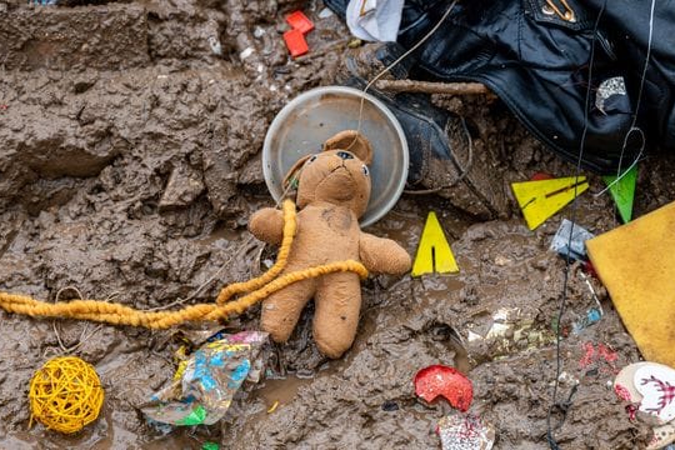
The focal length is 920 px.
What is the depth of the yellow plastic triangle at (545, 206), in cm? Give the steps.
Edge pixels: (519, 207), (586, 178)
Real size ≈ 25.1 cm
Size in pixels = √((586 - 519)² + (207 - 178)²) = 73 px
Distance from the camera = focal length · real size / size in pixels = 920 · 25.1 / 73 = 316.3 cm
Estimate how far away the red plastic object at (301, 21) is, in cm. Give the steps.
Edge pixels: (290, 13), (308, 32)
Real size ≈ 9.7 cm
Size in pixels = √((308 - 290)² + (32 - 13)²) = 26 px
Distance from the camera = focal length · real size / size in pixels = 920 · 9.7 / 26 = 343.2 cm
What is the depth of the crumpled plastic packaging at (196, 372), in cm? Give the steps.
Edge pixels: (257, 331), (165, 424)
Real size ≈ 38.8 cm
Size in pixels = √((257 - 165)² + (424 - 331)²) = 131 px
Distance from the camera = focal length · real size / size in pixels = 920 · 38.8 / 131 = 272.5 cm
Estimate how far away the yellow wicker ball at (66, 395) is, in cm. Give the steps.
Edge pixels: (66, 356), (66, 434)
Real size ≈ 22.7 cm
Size in pixels = 434 - 356 = 78 px
Distance from the camera = focal length · real size / size in pixels = 920 · 22.7 / 78 = 267.7 cm
